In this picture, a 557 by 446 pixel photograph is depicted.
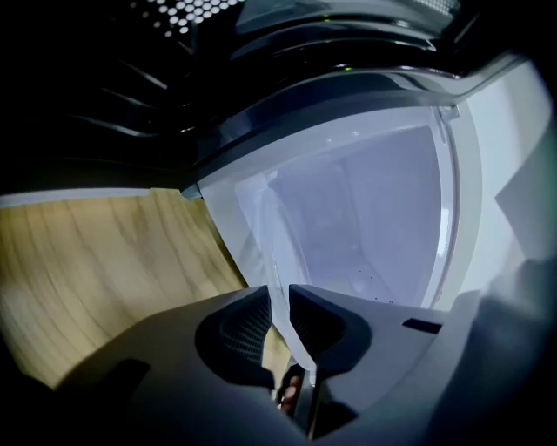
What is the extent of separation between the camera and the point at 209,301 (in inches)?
2.59

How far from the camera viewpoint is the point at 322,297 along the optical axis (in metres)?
0.073

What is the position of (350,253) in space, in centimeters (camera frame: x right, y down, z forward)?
(20.4, 8.9, 34.5)

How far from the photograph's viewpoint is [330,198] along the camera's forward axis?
1.064 ft

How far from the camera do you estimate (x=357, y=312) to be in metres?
0.051

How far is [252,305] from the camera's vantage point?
0.250ft

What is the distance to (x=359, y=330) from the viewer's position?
3.9cm

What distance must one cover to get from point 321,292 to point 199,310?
0.247 ft

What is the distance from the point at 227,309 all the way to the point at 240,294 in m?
0.021

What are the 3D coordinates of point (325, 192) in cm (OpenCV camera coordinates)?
(11.8, -7.9, 32.2)

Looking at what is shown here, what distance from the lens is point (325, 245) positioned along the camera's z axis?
0.361m

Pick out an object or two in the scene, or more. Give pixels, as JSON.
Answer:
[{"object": "clear glass turntable plate", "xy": [276, 280]}]

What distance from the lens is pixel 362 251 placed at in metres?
0.327
